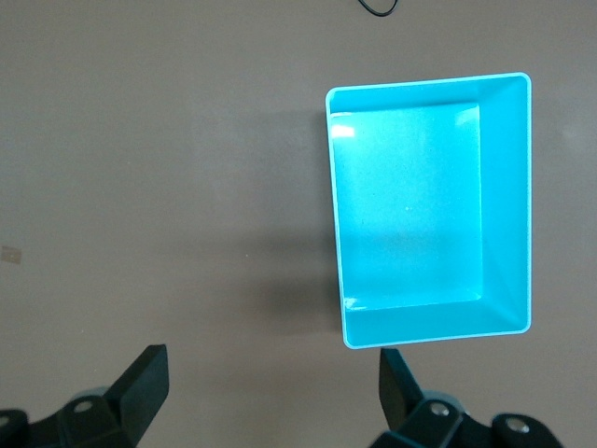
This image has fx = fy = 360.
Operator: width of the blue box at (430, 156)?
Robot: 25.4cm
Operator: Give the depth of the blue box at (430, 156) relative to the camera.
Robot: 52.8cm
